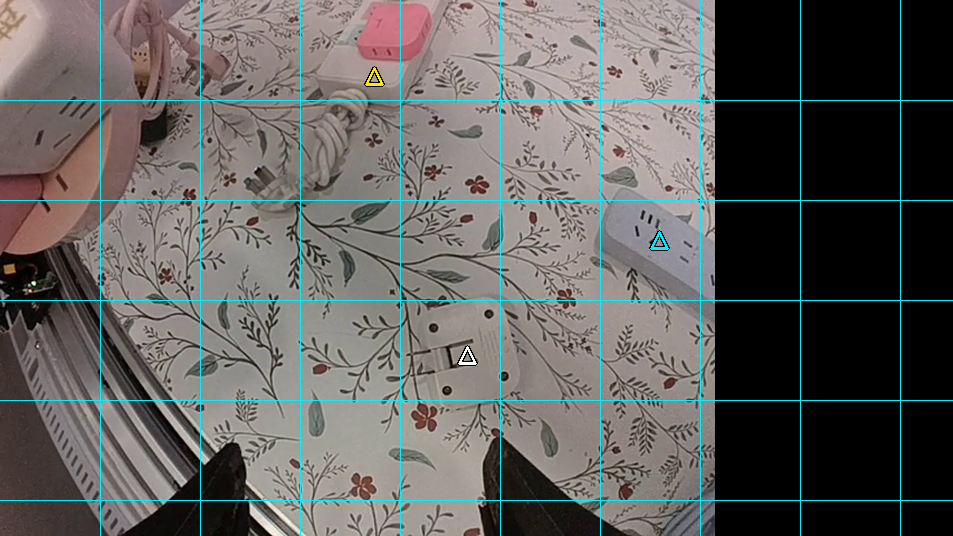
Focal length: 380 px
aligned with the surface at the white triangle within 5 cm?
No
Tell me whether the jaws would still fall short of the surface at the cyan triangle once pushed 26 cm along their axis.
No
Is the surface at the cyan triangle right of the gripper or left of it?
right
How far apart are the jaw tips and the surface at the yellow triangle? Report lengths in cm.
28.4
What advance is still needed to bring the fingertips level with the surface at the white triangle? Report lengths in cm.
11.6
